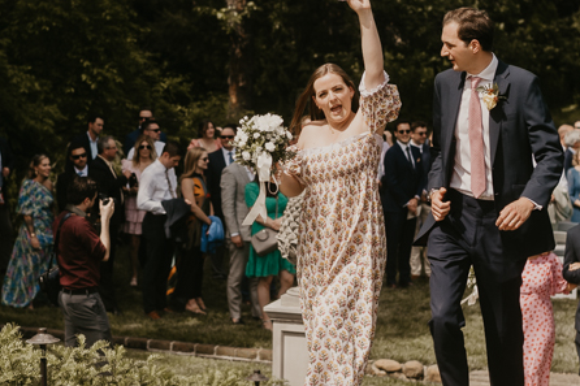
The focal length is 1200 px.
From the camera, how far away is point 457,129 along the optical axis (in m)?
6.13

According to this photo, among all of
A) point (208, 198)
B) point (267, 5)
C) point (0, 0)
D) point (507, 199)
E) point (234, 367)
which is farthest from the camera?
point (267, 5)

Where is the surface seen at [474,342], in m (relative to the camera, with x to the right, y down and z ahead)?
(1.87, 1.52, 12.31)

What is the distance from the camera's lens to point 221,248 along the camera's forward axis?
14391 millimetres

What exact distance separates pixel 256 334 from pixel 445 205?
22.0 feet

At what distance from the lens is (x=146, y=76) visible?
75.4 feet

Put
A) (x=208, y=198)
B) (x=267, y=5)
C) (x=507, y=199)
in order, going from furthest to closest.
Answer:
(x=267, y=5) → (x=208, y=198) → (x=507, y=199)

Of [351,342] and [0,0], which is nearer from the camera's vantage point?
[351,342]

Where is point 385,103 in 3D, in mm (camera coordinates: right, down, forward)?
(505, -474, 6347)

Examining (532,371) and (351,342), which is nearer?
(351,342)

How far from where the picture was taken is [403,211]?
15.4m

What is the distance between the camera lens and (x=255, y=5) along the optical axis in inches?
915

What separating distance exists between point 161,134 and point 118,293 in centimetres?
224

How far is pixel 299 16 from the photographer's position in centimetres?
2602

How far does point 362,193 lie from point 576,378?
5827mm

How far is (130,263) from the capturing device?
16.3 m

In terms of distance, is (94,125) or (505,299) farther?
(94,125)

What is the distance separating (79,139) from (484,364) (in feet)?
19.3

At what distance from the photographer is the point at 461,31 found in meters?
6.04

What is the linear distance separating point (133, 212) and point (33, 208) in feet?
6.55

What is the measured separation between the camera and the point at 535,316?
919cm

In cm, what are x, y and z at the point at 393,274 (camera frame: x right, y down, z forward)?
(133, 106, 1559)

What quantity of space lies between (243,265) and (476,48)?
7585 mm
